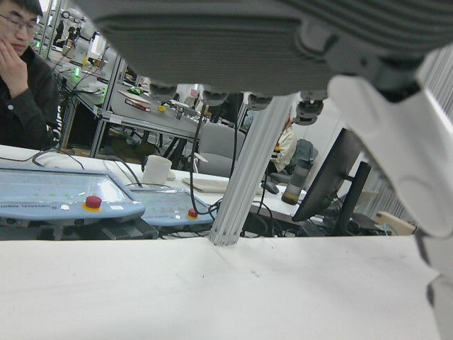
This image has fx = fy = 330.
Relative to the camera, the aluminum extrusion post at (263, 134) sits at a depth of 69.4 centimetres.
